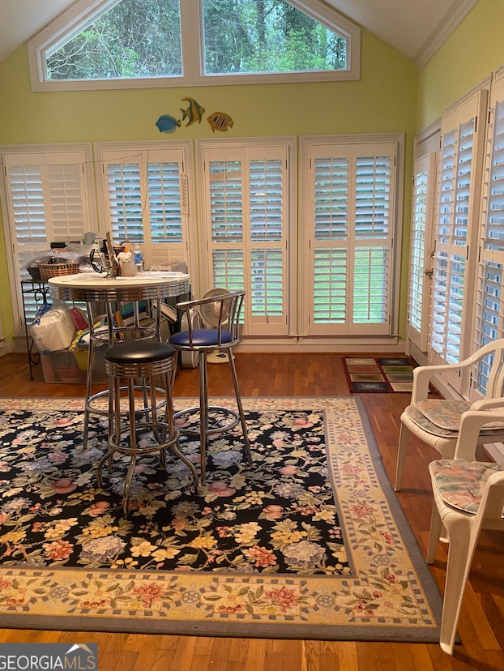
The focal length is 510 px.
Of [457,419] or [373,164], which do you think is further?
[373,164]

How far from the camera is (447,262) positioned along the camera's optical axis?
3619 millimetres

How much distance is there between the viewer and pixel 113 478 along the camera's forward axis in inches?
106

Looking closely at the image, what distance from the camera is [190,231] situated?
199 inches

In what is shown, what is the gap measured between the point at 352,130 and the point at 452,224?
1.78 metres

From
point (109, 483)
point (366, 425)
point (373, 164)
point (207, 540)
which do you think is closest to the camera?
point (207, 540)

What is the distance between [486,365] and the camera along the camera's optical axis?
288 cm

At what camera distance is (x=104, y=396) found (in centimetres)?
387

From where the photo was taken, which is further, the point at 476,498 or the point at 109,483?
the point at 109,483

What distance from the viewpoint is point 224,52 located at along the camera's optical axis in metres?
4.79

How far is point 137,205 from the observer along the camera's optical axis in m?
5.04

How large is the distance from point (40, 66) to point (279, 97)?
2287 millimetres

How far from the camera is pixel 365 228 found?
16.1ft

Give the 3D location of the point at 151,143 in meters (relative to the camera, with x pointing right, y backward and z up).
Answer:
(-0.97, -4.92, 1.84)

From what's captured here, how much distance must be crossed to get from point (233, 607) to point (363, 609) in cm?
44

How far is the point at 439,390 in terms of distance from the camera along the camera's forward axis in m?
3.93

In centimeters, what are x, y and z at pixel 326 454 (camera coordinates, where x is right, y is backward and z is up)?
(42, -293, -67)

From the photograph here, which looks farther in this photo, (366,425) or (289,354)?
(289,354)

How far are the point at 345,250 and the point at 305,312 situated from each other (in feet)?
2.38

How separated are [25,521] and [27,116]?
4.15m

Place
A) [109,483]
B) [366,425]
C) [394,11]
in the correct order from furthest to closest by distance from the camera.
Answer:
[394,11], [366,425], [109,483]

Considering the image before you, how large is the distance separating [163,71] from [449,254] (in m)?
3.19

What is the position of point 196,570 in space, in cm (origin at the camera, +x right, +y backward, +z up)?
(-21, -196, -89)
